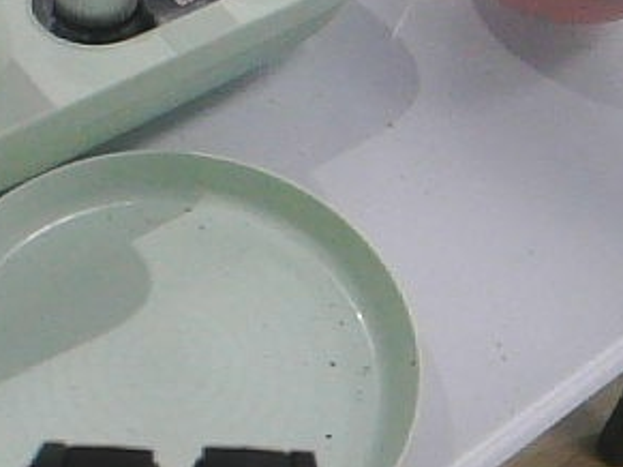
**Is the point at 521,69 at less than 300mm from the camera?
a) Yes
b) No**
b) No

**Let me know whether the point at 135,151 is farther from the camera than 200mm.
a) No
b) Yes**
b) Yes

**From where the camera is, is the point at 397,155 the more distant one compared to the point at 73,129?
a) Yes
b) No**
a) Yes

**Say whether the point at 615,219 sits closer to the lens than the point at 262,350 does.
a) No
b) Yes**
a) No

**Quick one: depth of the point at 493,453?
a) 394mm
b) 2950mm
c) 771mm
d) 1509mm**
a) 394mm

**How far is it from the point at 493,453 over to the point at 615,219?
a) 134mm
b) 292mm**
a) 134mm

